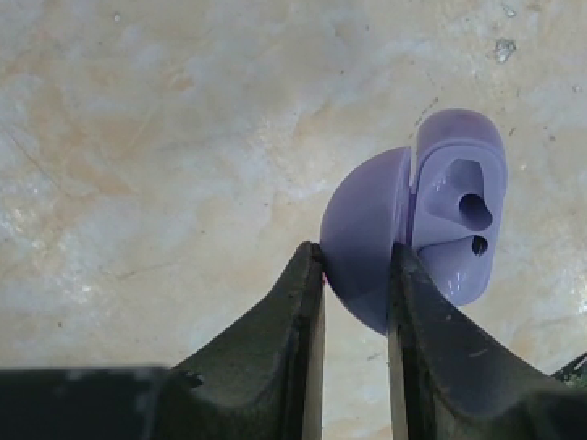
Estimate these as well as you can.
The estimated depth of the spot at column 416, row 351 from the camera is 9 centimeters.
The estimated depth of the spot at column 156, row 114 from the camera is 22 centimeters.
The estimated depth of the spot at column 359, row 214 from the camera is 13 centimeters.
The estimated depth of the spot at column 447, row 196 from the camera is 14 centimeters.
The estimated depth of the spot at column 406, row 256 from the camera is 14 centimeters.
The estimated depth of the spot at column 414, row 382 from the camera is 8 centimeters.
